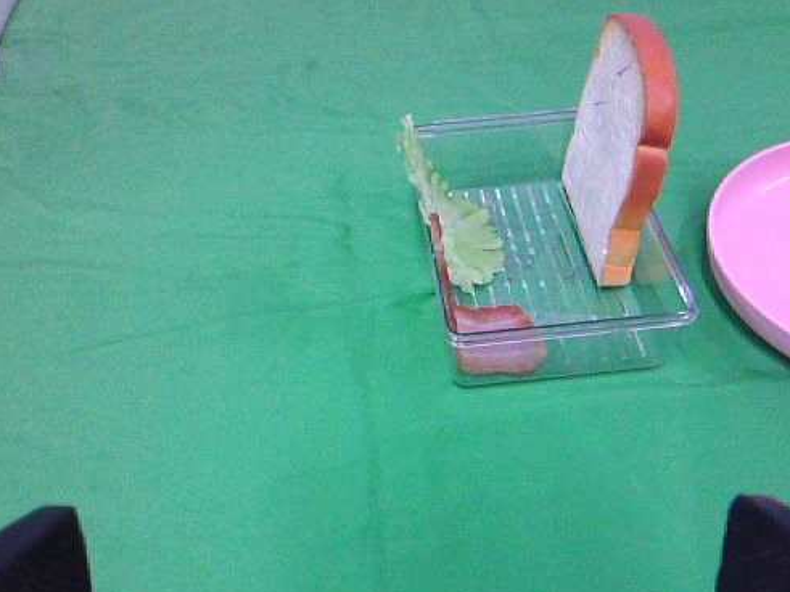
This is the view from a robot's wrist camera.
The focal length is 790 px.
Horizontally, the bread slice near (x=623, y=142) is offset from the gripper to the right.
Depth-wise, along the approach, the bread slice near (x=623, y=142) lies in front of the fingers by 13.5 inches.
